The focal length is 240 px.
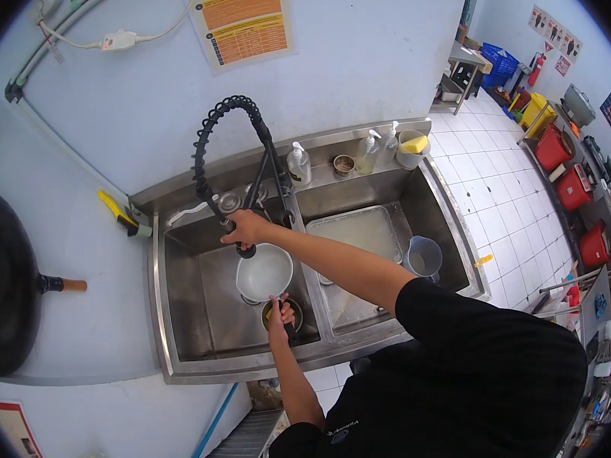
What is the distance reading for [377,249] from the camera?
97.2cm

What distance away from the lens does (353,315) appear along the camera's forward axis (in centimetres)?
93.7

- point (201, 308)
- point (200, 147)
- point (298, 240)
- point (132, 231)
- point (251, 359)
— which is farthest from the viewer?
point (201, 308)

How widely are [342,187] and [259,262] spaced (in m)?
0.43

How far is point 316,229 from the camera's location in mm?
1027

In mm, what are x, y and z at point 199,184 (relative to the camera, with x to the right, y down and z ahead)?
(-184, -80, 376)

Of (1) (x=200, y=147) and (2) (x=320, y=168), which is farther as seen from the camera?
(2) (x=320, y=168)

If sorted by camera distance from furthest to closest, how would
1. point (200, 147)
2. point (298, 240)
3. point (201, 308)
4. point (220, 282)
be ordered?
point (220, 282)
point (201, 308)
point (298, 240)
point (200, 147)

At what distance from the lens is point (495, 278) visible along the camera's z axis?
139.0 centimetres

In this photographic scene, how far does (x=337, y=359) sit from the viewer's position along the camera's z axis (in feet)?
1.96

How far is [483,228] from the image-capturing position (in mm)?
1581

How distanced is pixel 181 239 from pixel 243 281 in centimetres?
41.5

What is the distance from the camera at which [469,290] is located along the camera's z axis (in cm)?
63.2

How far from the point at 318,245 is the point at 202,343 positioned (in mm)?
779

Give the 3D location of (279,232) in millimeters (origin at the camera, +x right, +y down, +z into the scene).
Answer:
(-48, 7, 434)

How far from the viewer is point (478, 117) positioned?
201.6cm

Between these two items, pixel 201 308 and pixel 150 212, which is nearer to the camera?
pixel 150 212

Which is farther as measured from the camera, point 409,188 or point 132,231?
point 409,188

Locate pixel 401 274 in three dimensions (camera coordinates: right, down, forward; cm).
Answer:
(13.2, 6.2, 29.7)

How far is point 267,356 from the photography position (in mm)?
625

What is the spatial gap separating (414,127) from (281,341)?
33.47 inches

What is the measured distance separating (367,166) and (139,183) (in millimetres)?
854

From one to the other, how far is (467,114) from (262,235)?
289.1 cm
